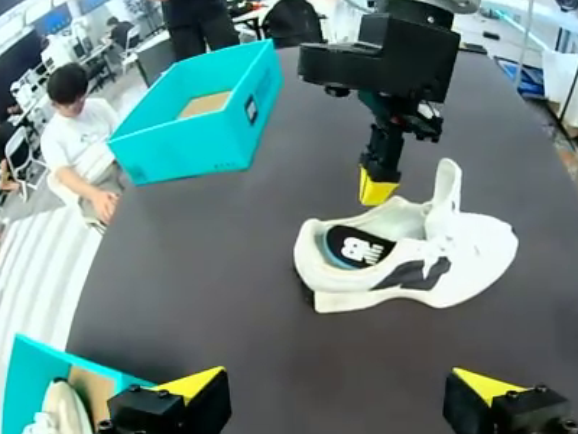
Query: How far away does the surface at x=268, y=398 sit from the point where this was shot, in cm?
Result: Around 32.3 cm.
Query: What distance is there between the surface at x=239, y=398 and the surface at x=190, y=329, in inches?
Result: Around 5.0 in.
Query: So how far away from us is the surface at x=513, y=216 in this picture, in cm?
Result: Around 39.2 cm.
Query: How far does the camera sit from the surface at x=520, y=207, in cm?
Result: Around 39.7 cm.
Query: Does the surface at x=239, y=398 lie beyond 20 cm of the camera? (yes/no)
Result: Yes.
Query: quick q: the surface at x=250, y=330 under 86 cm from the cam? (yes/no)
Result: Yes.
